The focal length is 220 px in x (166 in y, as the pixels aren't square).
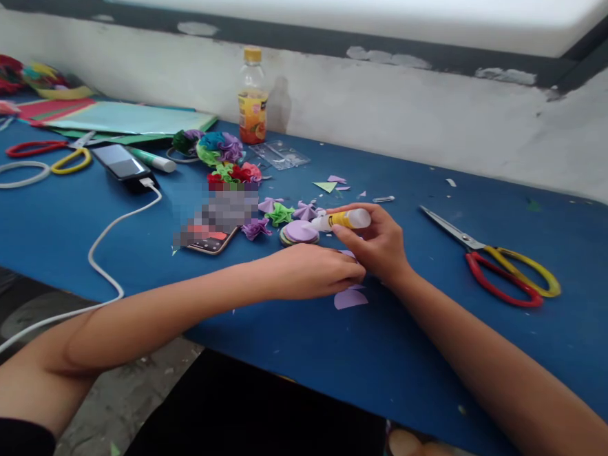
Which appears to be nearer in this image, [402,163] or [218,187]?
[218,187]

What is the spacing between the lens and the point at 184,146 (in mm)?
394

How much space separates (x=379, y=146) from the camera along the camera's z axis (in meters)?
0.60

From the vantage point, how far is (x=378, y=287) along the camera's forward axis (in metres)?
0.31

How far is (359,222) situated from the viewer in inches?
9.87

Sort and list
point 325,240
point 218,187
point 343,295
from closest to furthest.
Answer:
1. point 343,295
2. point 325,240
3. point 218,187

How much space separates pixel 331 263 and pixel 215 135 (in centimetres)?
35.5

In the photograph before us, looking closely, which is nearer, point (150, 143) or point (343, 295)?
point (343, 295)

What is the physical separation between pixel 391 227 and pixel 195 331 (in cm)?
26.7

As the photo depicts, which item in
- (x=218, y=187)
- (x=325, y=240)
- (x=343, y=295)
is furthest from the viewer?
(x=218, y=187)

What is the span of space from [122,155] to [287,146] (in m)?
0.34

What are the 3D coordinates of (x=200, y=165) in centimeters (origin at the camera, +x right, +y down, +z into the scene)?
(-21.5, -17.0, 42.5)

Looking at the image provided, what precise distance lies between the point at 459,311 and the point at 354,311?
0.339 feet

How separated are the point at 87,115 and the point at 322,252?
2.391ft

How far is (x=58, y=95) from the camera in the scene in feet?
1.66

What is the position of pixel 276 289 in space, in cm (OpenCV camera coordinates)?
(-2.6, 7.6, 20.1)

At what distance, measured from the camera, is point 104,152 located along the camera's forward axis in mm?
336

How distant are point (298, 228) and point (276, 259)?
10.8cm

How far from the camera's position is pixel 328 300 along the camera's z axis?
0.28m

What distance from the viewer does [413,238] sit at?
0.38 meters

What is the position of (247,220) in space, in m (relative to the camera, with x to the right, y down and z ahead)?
(-0.116, -0.020, 0.430)

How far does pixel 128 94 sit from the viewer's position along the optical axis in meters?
0.58

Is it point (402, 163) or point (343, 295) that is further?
point (402, 163)
